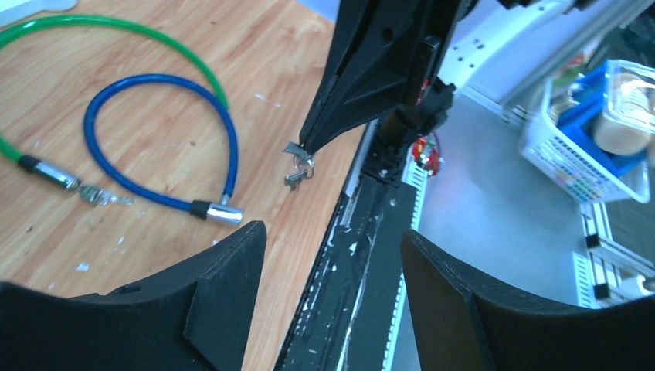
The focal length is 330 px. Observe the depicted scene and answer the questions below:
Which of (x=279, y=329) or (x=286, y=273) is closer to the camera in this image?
(x=279, y=329)

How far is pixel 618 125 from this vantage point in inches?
24.13

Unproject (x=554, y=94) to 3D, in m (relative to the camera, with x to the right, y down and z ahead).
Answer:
(0.491, -0.209, 0.732)

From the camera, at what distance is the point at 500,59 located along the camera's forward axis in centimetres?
72.8

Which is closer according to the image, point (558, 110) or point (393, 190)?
point (393, 190)

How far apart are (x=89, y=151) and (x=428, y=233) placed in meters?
0.477

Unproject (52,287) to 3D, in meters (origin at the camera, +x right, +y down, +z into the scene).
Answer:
(-0.275, 0.096, 0.322)

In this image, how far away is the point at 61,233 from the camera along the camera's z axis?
13.62 inches

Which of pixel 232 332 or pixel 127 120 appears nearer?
pixel 232 332

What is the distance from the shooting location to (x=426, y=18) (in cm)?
18.7

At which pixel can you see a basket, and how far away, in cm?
[595,131], 65.8 cm

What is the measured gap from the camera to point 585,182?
26.51 inches

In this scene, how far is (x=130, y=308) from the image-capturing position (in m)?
0.049

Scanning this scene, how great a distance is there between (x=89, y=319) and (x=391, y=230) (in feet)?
1.556

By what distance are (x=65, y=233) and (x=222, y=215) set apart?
0.521 feet

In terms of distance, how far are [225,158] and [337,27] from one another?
309 mm

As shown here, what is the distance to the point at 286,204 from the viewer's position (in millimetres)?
462

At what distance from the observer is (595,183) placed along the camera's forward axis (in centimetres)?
66.3
